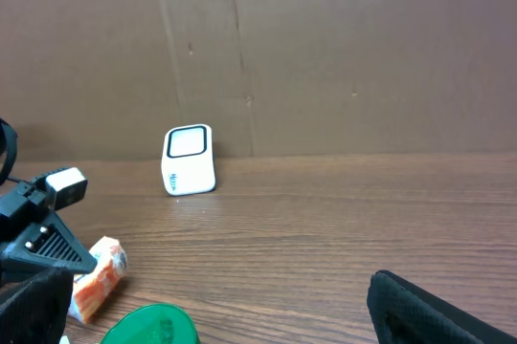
Depth-wise, along the approach, the snack bag at column 93, row 285 lies in front of the fingers by 15.9 cm.
To be aimed dead at the snack bag at column 93, row 285, I should move in my camera view down.
To center on the snack bag at column 93, row 285, the arm must translate left.
